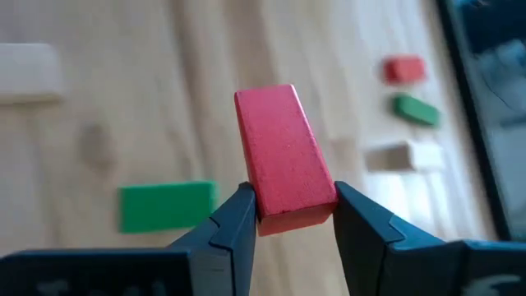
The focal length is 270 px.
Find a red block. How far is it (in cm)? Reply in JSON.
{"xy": [289, 176], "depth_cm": 10.0}
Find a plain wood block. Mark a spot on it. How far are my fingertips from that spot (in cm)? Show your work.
Where the fingertips would meet: at (294, 193), depth ≈ 10.9 cm
Plain wood block: at (31, 83), depth ≈ 14.9 cm
Ahead = object depth - fingertip depth = 14.9 - 10.9 = 4.0 cm
Right of the fingertips ≈ -14.5 cm
Down from the fingertips ≈ -5.5 cm
Total distance = √(ahead² + right² + down²) = √(4.0² + (-14.5)² + (-5.5)²) = 16.0 cm
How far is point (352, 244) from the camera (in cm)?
7.9
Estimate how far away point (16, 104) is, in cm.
15.5
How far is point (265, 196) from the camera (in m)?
0.10
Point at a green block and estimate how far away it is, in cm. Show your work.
Position in the image: (161, 206)
Edge pixels: (121, 210), (213, 204)
Size in the image = √((213 - 121)² + (210 - 204)²) = 92 px
Physical size ≈ 5.9 cm
Distance = focal length × physical size / size in the image = 270 × 5.9 / 92 = 17.3 cm
